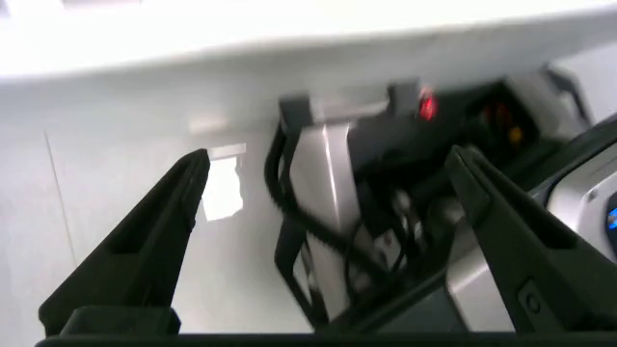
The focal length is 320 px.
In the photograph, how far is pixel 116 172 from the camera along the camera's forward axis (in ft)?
1.751

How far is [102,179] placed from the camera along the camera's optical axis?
528 millimetres

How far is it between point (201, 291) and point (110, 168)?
0.887ft

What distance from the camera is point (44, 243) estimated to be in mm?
517

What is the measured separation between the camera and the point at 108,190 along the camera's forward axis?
1.732ft

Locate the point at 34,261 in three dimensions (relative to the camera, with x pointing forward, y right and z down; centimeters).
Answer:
(51.5, -45.1, 13.9)

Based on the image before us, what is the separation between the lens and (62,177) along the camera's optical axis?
1.699ft

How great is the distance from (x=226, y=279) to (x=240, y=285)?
0.030 m

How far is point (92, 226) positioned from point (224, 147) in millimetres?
256

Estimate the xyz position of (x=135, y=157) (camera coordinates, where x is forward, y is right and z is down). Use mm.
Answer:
(540, -297, -35)

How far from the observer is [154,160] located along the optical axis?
545 millimetres

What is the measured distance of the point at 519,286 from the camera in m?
0.087

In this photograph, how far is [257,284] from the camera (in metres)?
0.595

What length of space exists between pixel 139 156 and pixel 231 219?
193 millimetres

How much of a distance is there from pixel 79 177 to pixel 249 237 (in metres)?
0.302

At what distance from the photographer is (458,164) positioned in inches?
4.57

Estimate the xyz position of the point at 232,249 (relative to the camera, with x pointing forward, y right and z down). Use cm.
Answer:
(58.1, -13.8, 13.2)

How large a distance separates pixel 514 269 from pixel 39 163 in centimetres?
65.3
